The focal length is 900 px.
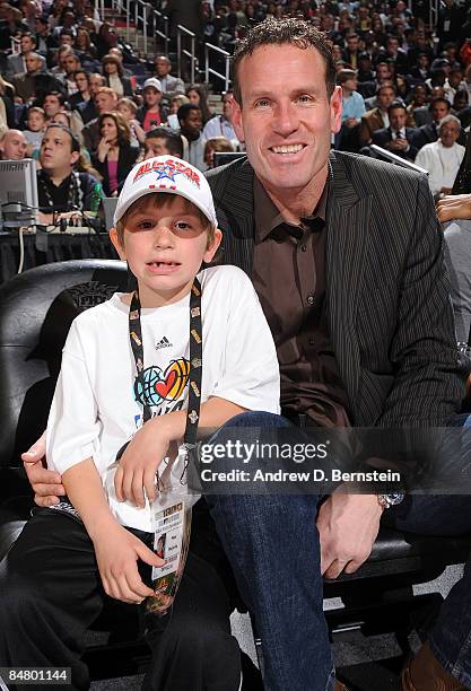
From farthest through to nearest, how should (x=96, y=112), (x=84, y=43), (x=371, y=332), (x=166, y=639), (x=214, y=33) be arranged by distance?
(x=214, y=33) → (x=84, y=43) → (x=96, y=112) → (x=371, y=332) → (x=166, y=639)

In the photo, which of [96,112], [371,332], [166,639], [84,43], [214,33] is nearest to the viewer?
[166,639]

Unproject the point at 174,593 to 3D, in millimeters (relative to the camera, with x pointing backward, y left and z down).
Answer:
(-1455, 99, 402)

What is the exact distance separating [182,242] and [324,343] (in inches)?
16.1

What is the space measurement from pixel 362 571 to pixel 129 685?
1.81ft

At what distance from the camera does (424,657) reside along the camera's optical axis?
168 centimetres

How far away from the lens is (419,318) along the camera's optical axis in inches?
70.3

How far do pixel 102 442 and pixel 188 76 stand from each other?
1088 centimetres

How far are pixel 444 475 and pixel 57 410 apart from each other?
75 cm

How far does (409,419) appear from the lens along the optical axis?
173cm

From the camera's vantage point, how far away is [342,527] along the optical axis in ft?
5.11

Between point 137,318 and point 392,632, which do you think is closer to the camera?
point 137,318

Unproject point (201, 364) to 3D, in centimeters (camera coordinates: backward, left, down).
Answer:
(-154, 6, 3)

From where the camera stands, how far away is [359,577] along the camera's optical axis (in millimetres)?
1753

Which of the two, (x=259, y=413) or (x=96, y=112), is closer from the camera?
(x=259, y=413)

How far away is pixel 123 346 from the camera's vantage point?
1.59 meters

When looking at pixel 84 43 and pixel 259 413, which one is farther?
pixel 84 43

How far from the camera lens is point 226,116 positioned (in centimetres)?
808

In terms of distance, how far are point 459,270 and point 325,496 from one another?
83cm

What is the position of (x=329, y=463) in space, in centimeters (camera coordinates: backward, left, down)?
(-162, -17, 21)

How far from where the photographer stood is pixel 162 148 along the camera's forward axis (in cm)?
567

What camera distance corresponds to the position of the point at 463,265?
2209 mm

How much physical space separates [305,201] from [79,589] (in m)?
0.88
